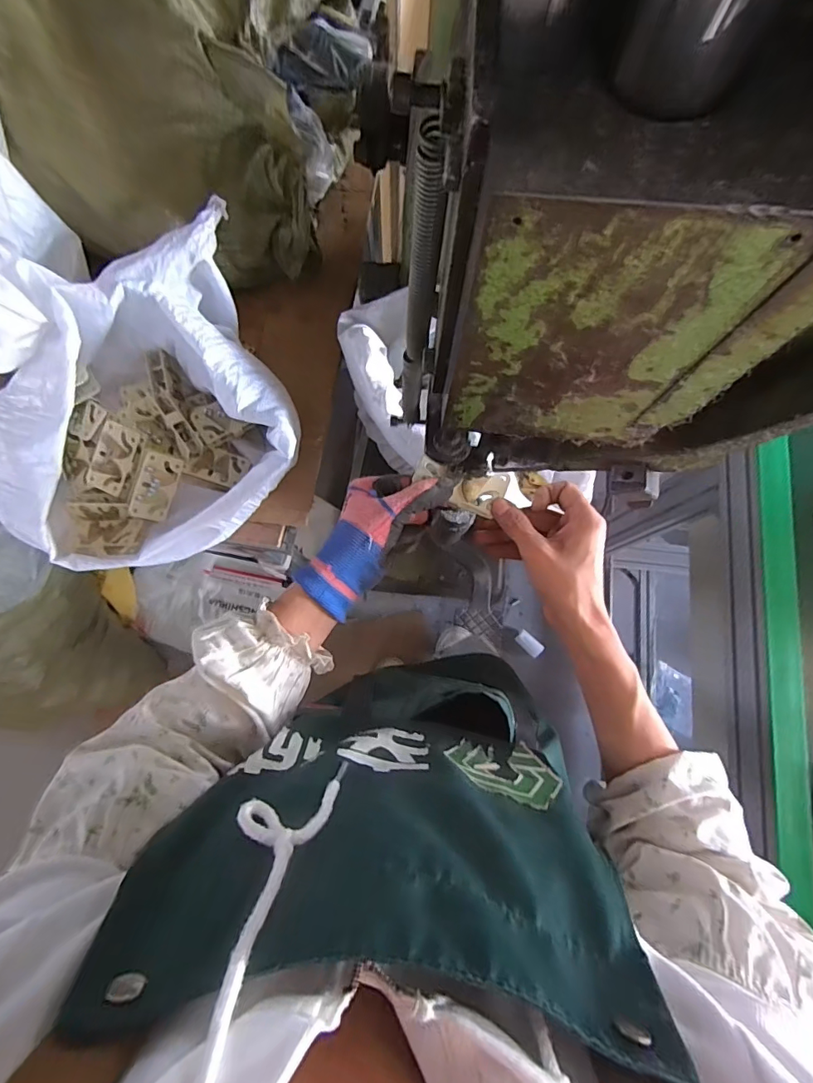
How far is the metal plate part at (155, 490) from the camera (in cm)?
54.2
